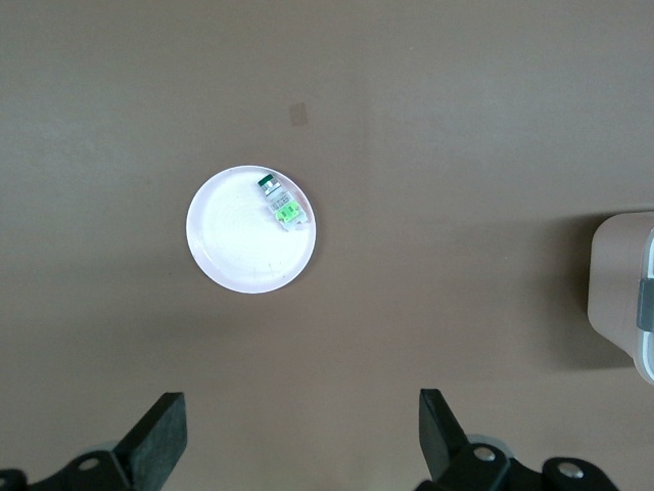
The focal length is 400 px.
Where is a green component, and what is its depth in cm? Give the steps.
Pixel: (287, 214)
Endpoints: (278, 219), (298, 206)
Size in pixels = sqrt((298 - 278)^2 + (219 - 206)^2) = 24 px
Real size: about 3.4 cm
Distance from the camera = focal length * real size / size in pixels = 400 * 3.4 / 24 = 56.7 cm
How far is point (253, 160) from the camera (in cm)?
56.7
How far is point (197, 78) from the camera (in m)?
0.54
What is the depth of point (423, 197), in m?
0.58
